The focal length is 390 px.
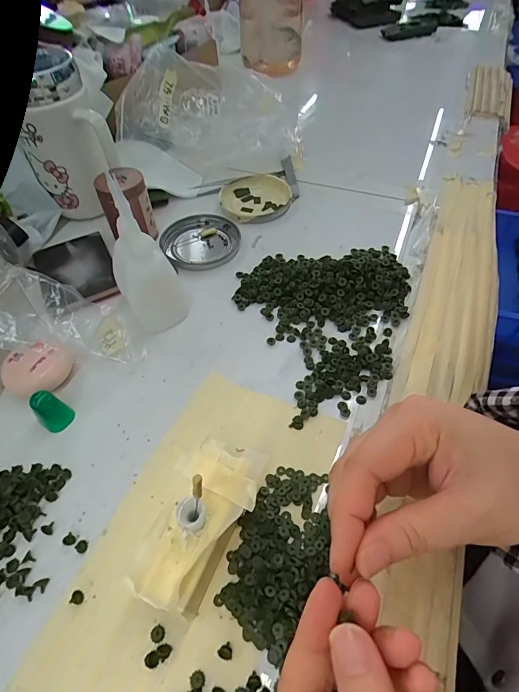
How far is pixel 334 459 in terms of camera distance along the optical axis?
10.18 inches

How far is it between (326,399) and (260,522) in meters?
0.097

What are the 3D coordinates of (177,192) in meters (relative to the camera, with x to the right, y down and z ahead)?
(-0.095, -0.178, 0.453)

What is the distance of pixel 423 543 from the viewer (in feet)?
0.539

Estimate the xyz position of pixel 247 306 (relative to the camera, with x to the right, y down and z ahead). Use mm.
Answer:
(-11, -35, 343)

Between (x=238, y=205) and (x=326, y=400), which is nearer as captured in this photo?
(x=326, y=400)

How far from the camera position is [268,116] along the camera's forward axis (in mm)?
495

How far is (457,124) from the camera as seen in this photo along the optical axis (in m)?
0.535

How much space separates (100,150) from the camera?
371 mm

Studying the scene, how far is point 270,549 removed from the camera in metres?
0.221

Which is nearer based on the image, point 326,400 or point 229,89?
point 326,400

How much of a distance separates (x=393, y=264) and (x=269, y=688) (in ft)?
1.039

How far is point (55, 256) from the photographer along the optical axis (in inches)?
15.28

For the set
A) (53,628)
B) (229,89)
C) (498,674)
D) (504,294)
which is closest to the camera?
(53,628)

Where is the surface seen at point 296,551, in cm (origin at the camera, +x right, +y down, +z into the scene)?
(2.1, 11.7, 22.2)

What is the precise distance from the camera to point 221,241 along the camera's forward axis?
40.2cm

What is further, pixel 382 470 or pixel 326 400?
pixel 326 400

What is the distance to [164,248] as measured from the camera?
1.303 feet

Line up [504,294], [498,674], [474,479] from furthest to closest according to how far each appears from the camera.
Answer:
[504,294]
[498,674]
[474,479]

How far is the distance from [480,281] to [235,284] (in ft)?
0.726

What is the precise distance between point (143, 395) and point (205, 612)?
0.146 m

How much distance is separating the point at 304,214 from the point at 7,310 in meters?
0.353

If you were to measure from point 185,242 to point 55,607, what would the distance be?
31.6 cm
